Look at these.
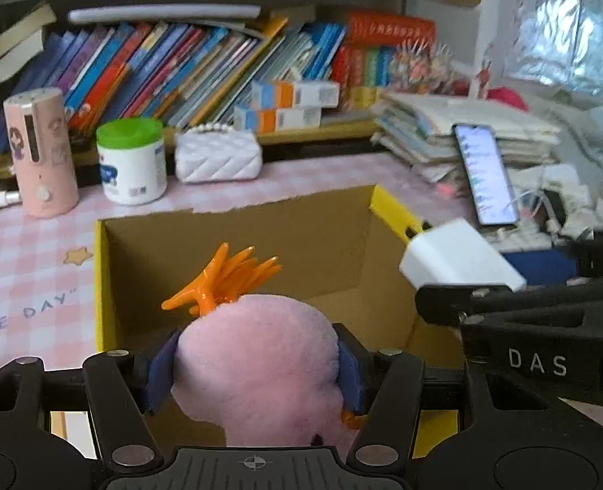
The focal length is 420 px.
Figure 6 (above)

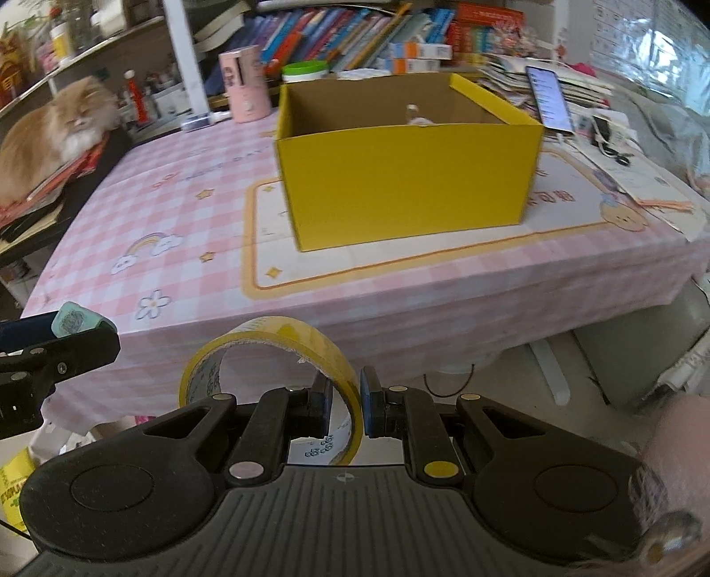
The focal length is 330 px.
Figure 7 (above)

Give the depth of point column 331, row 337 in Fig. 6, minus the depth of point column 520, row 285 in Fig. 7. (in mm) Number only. -181
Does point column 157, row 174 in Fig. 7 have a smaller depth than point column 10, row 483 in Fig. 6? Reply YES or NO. NO.
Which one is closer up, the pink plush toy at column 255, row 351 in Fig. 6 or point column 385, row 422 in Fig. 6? point column 385, row 422 in Fig. 6
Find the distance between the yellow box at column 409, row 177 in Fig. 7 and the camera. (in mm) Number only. 271
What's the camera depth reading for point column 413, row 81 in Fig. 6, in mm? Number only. 769
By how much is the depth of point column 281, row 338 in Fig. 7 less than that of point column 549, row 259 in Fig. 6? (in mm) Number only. 53
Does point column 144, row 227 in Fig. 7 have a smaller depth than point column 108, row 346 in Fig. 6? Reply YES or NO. NO.
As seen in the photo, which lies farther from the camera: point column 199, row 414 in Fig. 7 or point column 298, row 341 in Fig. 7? point column 298, row 341 in Fig. 7
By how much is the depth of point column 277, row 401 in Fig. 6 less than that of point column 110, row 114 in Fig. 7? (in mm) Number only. 432
